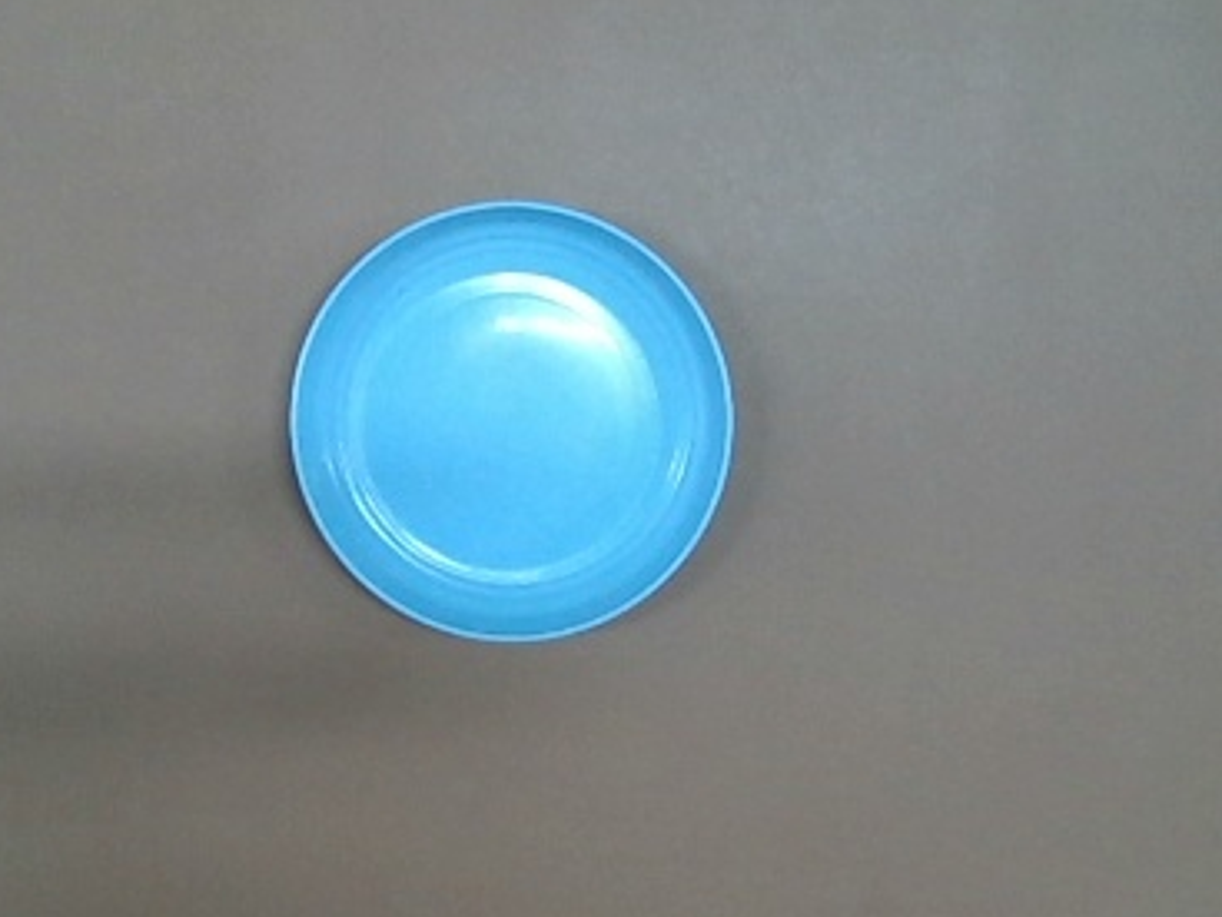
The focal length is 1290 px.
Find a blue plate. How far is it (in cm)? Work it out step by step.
Location: (513, 420)
Endpoints: (287, 423), (735, 423)
Size in pixels = 735 - 287 = 448 px
Actual size ~ 20.1 cm
Depth = focal length * actual size / size in pixels = 1290 * 20.1 / 448 = 57.9 cm
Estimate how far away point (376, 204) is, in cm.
58.2
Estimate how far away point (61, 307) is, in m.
0.59
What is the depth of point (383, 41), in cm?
57.0
